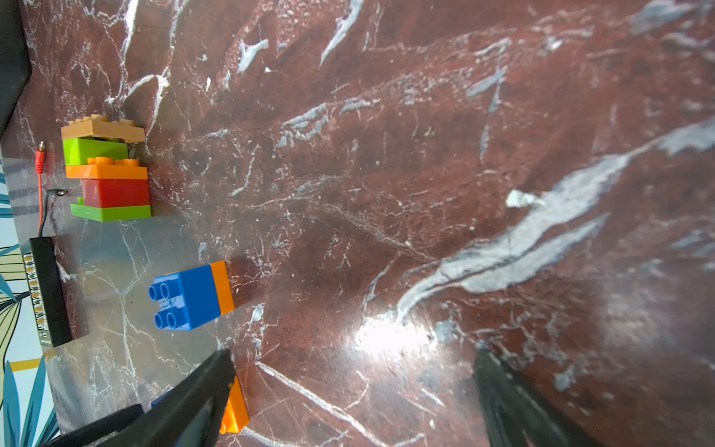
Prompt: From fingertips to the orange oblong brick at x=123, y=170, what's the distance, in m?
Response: around 0.218 meters

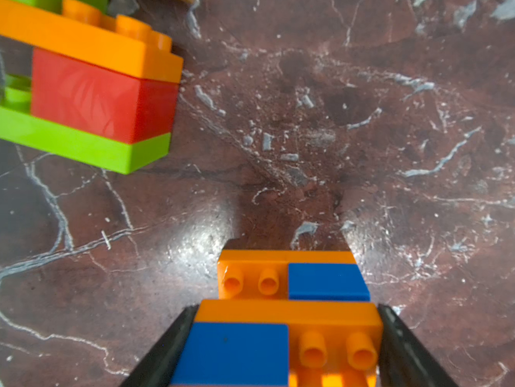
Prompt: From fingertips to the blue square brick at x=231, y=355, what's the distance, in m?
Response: around 0.029 meters

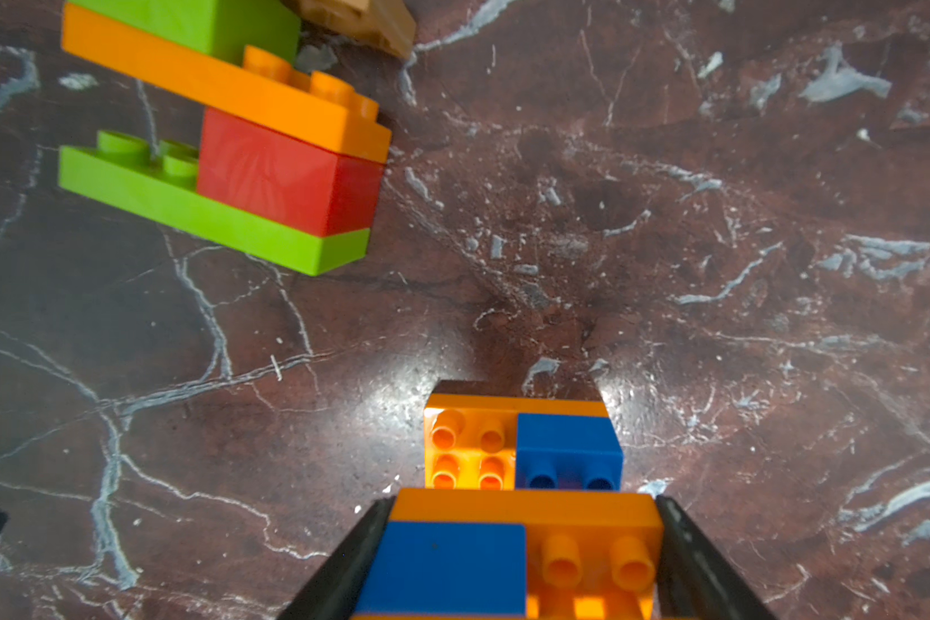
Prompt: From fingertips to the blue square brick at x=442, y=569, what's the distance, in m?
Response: around 0.026 meters

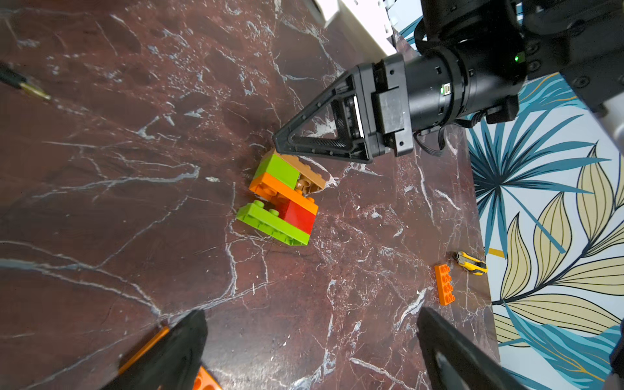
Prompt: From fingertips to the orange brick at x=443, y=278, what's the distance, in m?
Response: around 0.397 meters

